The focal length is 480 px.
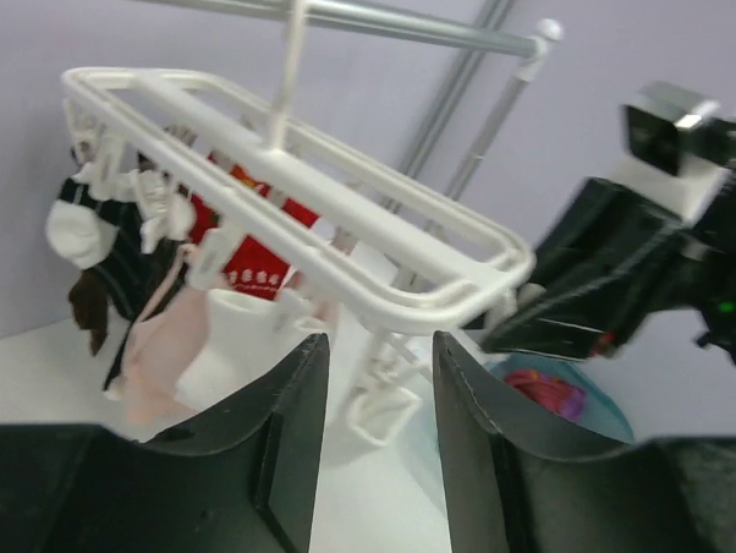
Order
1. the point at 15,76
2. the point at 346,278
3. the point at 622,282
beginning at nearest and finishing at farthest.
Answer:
the point at 346,278, the point at 622,282, the point at 15,76

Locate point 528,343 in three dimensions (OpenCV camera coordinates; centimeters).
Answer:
(9.4, 3.9, 27.6)

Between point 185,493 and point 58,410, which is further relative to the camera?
point 58,410

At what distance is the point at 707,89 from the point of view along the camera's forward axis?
669mm

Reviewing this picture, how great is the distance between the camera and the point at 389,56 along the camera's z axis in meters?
0.716

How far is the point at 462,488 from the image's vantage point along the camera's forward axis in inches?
3.36

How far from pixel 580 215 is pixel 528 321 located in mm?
76

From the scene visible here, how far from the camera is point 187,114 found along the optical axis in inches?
12.47

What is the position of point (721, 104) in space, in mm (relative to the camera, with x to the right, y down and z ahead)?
(500, -243, 663)

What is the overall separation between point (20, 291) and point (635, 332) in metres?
0.618

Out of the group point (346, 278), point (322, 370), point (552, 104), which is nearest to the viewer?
point (322, 370)

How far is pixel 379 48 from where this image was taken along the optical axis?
27.05 inches

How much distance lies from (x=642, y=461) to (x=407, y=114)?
888mm

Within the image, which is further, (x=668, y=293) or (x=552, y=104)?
(x=552, y=104)

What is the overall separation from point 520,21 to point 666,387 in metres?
0.664

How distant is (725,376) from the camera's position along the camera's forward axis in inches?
28.88

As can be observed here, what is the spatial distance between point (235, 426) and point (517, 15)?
0.899 m

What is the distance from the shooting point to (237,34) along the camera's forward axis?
0.516 meters

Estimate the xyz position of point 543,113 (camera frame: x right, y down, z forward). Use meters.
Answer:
(0.300, -0.279, 0.811)

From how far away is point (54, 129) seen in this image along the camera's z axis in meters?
0.453

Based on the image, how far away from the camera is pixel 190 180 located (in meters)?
0.268

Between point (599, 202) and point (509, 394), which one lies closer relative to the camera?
point (509, 394)

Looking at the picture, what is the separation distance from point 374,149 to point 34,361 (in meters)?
0.604
